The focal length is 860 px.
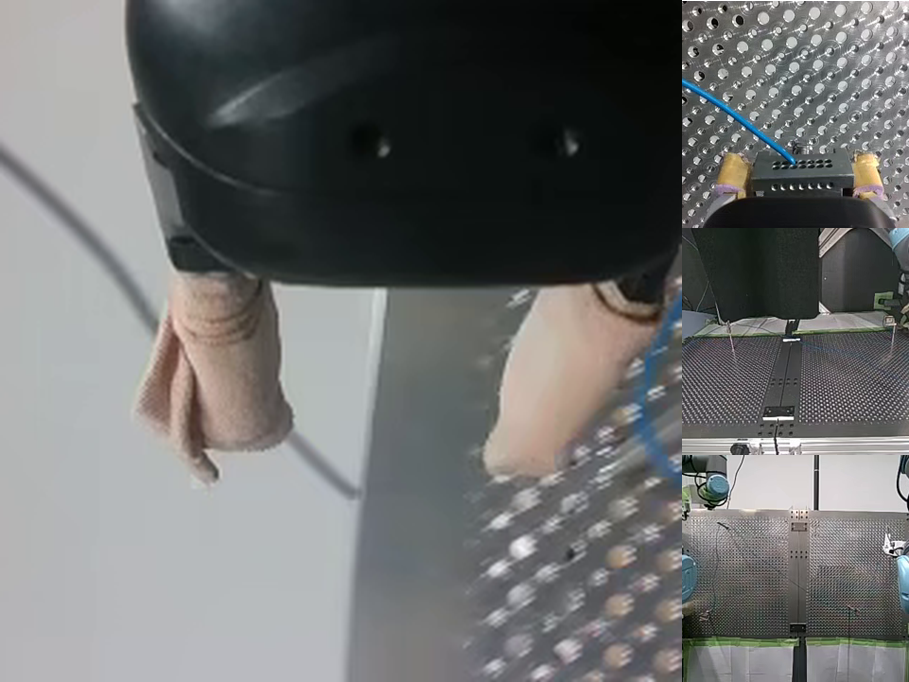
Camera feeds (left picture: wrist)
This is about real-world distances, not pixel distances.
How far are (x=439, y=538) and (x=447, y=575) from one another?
1.6 cm

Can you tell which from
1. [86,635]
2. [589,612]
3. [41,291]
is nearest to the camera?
[589,612]

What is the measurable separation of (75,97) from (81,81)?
0.011 metres

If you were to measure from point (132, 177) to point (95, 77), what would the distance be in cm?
6.7

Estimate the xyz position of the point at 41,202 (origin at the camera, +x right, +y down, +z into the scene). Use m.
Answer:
(-0.155, -0.071, 0.452)

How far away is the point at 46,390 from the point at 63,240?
7.9cm

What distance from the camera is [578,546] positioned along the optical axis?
1.201 feet

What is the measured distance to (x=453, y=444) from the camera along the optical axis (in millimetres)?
384

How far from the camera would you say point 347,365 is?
0.406 m

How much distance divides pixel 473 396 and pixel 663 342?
8.7cm

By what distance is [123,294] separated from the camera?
0.430 metres

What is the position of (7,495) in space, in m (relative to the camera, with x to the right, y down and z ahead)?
(-0.159, 0.074, 0.411)

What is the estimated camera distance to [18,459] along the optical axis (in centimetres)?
41.5

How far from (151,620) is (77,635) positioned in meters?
0.035

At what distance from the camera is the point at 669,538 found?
36.2 centimetres

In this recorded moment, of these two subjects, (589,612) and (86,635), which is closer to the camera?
(589,612)

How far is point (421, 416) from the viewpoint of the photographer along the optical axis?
0.390 metres

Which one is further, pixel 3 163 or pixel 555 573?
pixel 3 163

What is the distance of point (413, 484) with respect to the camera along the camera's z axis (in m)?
0.382

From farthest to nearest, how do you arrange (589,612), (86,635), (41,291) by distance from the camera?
(41,291), (86,635), (589,612)

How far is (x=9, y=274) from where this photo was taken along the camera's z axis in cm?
44.2

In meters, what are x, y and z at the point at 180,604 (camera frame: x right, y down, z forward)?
(-0.072, 0.118, 0.385)

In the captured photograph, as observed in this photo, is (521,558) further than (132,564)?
No
